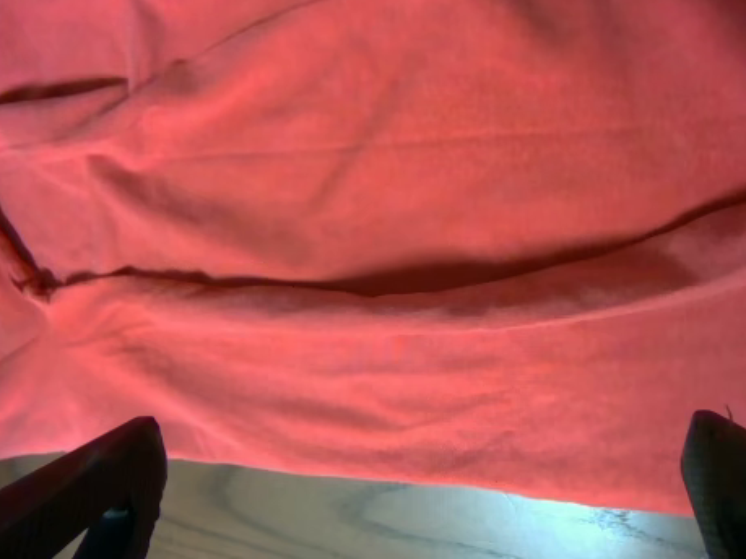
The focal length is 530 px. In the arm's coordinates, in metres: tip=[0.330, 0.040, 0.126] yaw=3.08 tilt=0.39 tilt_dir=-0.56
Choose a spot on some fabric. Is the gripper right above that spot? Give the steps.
Fabric: at (412, 226)
Where the gripper would land: (531, 276)
Offset right in the image: about -0.055 m
Offset up in the image: about 0.017 m
Image right, in the arm's axes = (cos(yaw), sin(yaw)) = (cos(3.08), sin(3.08)) = (-0.998, 0.062)
Image up, in the arm's axes = (-sin(yaw), cos(yaw)) = (-0.062, -0.998)
Move = offset right * image right + offset up * image up = -0.055 * (-0.998, 0.062) + 0.017 * (-0.062, -0.998) = (0.054, -0.020) m
New position = tip + move = (0.330, 0.040) + (0.054, -0.020) = (0.384, 0.020) m
Distance to move = sqrt(0.054^2 + (-0.020)^2) = 0.058 m
Lined up (within 0.02 m)? 0.058 >= 0.02, so no
